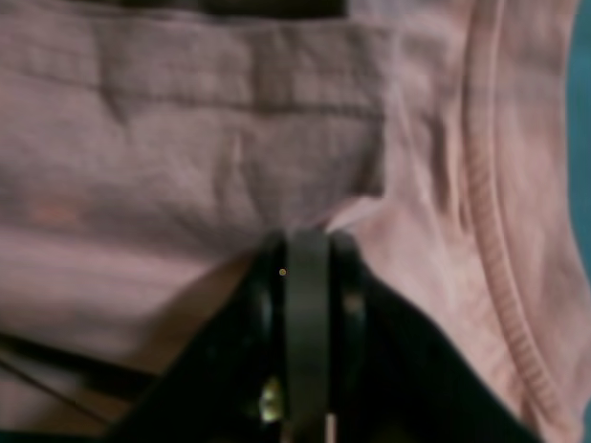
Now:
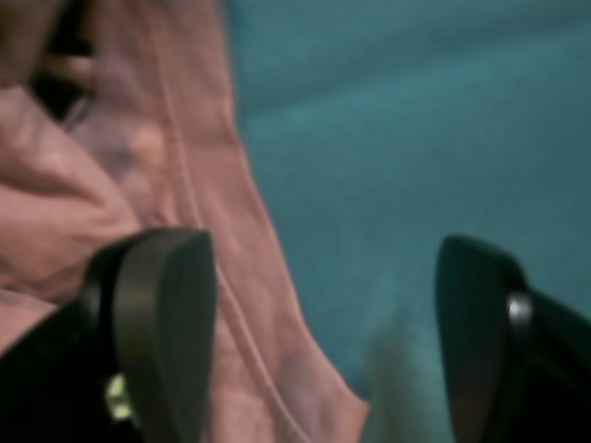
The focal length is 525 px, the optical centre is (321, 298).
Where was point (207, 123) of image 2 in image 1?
[536, 39]
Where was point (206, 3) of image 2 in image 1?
out of view
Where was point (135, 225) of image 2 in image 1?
[426, 126]
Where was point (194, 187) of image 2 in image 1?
[495, 103]
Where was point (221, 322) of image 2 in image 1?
[477, 256]
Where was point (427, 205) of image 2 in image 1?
out of view
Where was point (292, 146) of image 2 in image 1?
out of view
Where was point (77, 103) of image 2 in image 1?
out of view
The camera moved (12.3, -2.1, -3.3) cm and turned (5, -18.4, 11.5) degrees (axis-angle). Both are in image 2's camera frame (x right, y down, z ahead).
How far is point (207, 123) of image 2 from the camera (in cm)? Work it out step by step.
In image 1: (536, 39)
Lens distortion: small
With the camera's turn undone = (536, 39) rotated by (-5, 18.4, -11.5) degrees = (687, -9)
Disparity in x = 687 − 207 = 480 px
Pixels from centre = 687 − 321 = 366 px
Depth = (focal length × move right − pixels from centre × move ahead) ÷ disparity = (525 × 12.3 − 366 × (-3.3)) ÷ 480 = (6457.5 − (-1207.8)) ÷ 480 = 7665.3 ÷ 480 = 16.0 cm
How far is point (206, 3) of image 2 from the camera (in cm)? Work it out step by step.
In image 1: out of view, so can't triangulate
Depth by eye ≈ 15.2 cm
